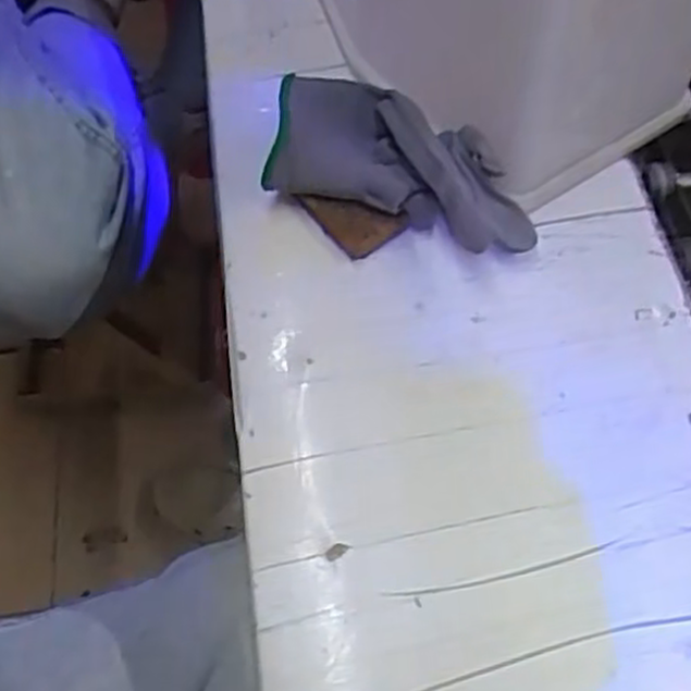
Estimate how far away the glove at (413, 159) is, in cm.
46.2
